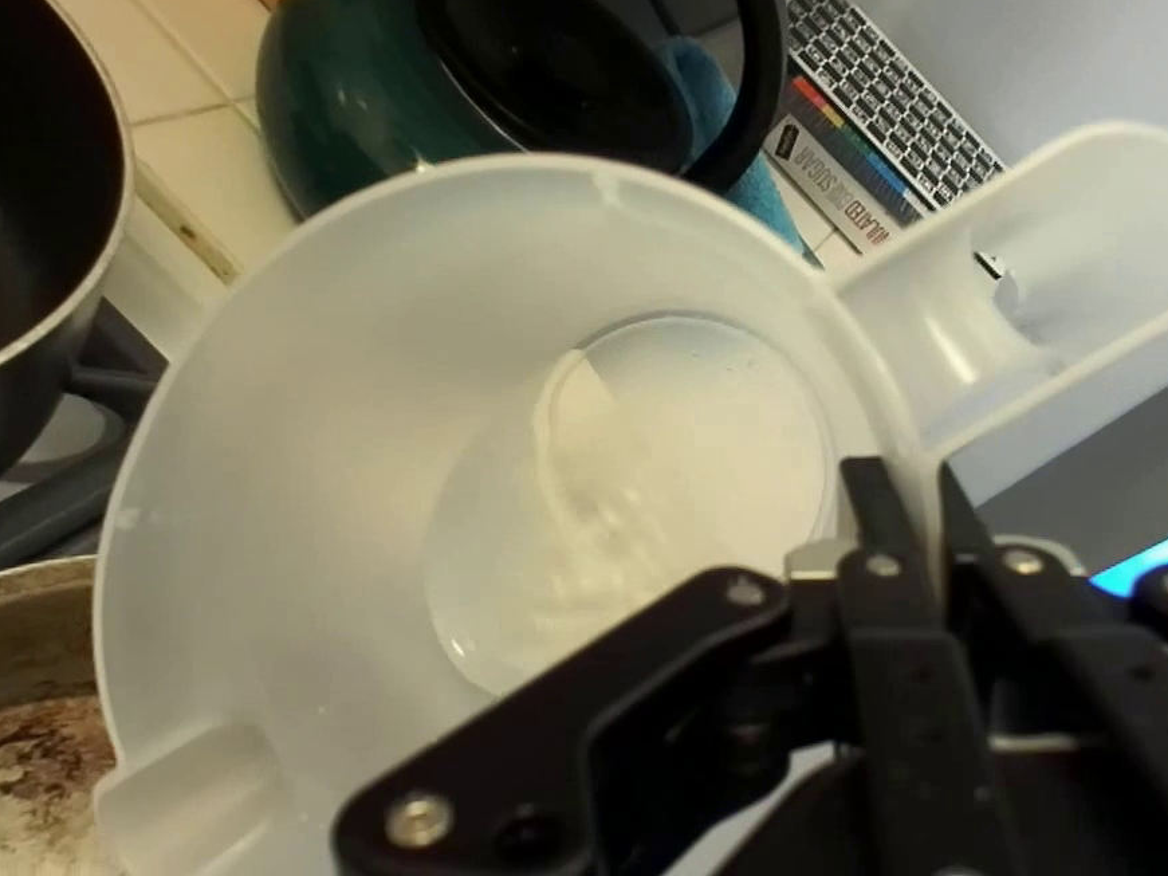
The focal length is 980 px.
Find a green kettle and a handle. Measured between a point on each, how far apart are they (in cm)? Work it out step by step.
Green kettle: pixel (439, 55), depth: about 39.3 cm
Handle: pixel (1100, 223), depth: about 15.1 cm
Difference across the image: about 20.4 cm
Depth difference = 39.3 - 15.1 = 24.2 cm
Distance = sqrt(difference across the image^2 + depth difference^2) = sqrt(20.4^2 + 24.2^2) = 31.7 cm
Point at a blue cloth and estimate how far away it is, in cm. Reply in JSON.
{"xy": [707, 93], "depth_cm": 52.0}
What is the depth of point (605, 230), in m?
0.18
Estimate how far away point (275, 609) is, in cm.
18.9
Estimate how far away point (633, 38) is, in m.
0.48
